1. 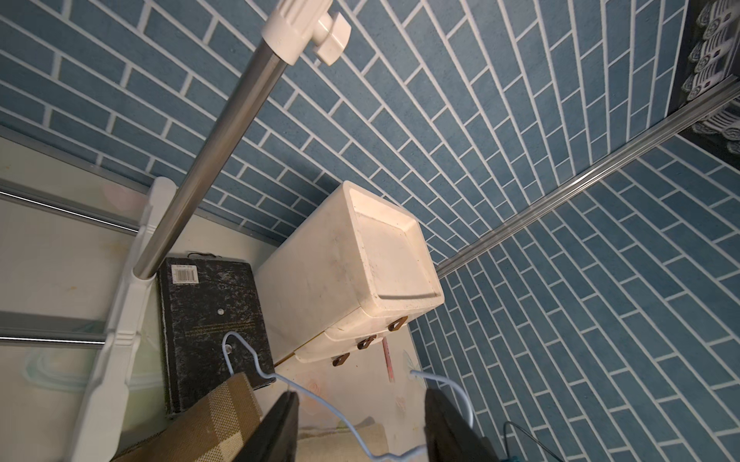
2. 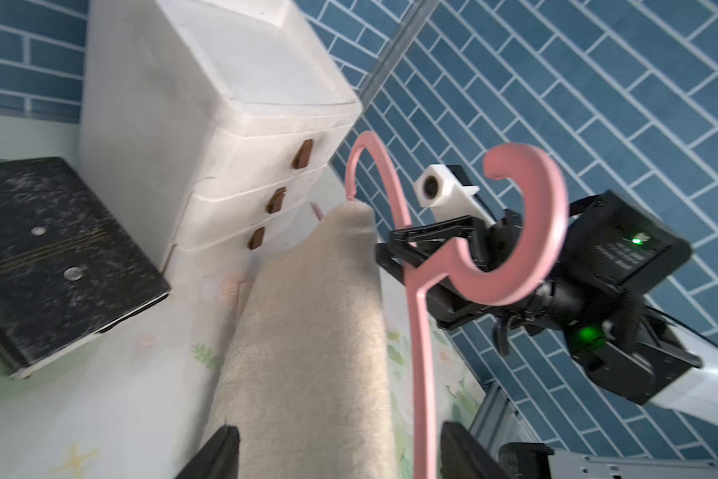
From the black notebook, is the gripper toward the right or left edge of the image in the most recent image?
right
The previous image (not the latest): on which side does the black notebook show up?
left
